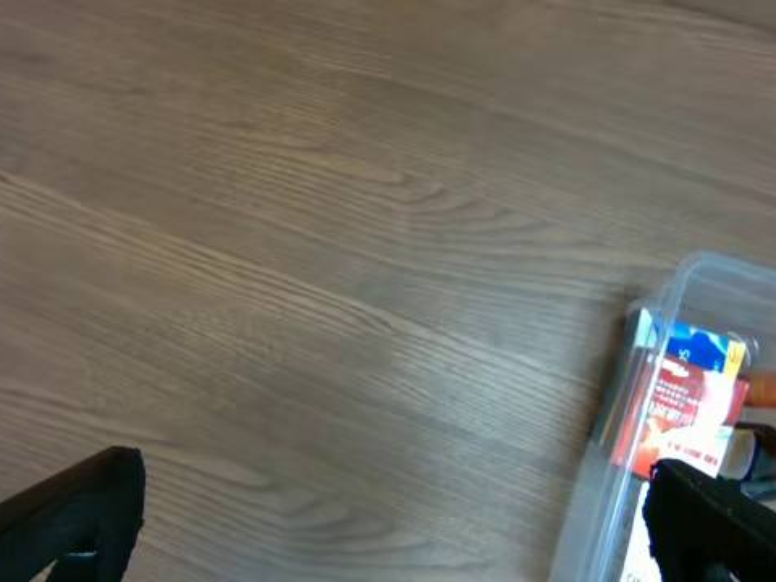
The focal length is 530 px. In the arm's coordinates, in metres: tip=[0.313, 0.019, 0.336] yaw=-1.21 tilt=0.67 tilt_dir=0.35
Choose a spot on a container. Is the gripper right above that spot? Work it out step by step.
Container: pixel (755, 278)
Going straight down, the gripper lands at: (388, 421)
Gap right in the picture ≈ 0.246 m
Gap up in the picture ≈ 0.096 m
Picture right, in the arm's axes = (cos(yaw), sin(yaw)) = (cos(-1.21), sin(-1.21)) = (0.353, -0.936)
Picture up, in the arm's axes = (-sin(yaw), cos(yaw)) = (0.936, 0.353)
Move = gap right × picture right + gap up × picture up = 0.246 × (0.353, -0.936) + 0.096 × (0.936, 0.353) = (0.177, -0.196) m
New position = tip + move = (0.313, 0.019) + (0.177, -0.196) = (0.490, -0.177) m
Length of the move = √(0.177² + (-0.196)²) = 0.264 m
Lined up (within 0.02 m)? 0.264 ≥ 0.02, so no
